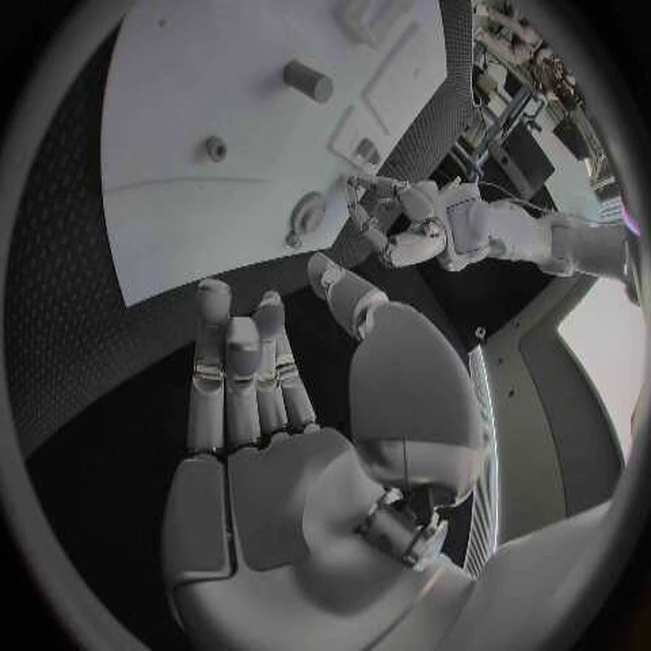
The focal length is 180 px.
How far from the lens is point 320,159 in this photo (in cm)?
18.9

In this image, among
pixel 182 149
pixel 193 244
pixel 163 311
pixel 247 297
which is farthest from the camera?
pixel 247 297

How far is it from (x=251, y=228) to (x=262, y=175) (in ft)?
0.189

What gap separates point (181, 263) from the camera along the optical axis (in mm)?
153

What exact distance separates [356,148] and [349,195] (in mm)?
59

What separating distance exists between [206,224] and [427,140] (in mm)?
486

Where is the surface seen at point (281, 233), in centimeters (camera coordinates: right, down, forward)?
(-5.7, -10.5, 24.8)

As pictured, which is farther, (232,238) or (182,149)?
(232,238)

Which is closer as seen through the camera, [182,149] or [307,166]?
[182,149]

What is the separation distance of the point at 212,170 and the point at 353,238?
15.85 inches

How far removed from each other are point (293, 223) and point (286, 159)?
3.28 inches

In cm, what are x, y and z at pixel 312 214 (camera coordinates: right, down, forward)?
(-1.1, -12.3, 23.9)

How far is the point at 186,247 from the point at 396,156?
38.5 centimetres

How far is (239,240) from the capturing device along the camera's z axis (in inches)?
7.79

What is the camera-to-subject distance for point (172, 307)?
191mm

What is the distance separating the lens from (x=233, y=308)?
300mm

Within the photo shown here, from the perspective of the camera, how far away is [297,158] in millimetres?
167

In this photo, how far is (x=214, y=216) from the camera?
0.487 feet

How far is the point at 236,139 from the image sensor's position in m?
0.104

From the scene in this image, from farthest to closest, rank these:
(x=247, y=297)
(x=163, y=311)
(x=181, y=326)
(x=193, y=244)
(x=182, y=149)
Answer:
1. (x=247, y=297)
2. (x=181, y=326)
3. (x=163, y=311)
4. (x=193, y=244)
5. (x=182, y=149)

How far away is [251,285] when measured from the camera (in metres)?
0.292

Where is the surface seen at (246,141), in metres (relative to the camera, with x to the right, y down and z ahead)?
(-0.060, -0.118, 0.111)

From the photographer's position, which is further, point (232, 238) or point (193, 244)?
point (232, 238)
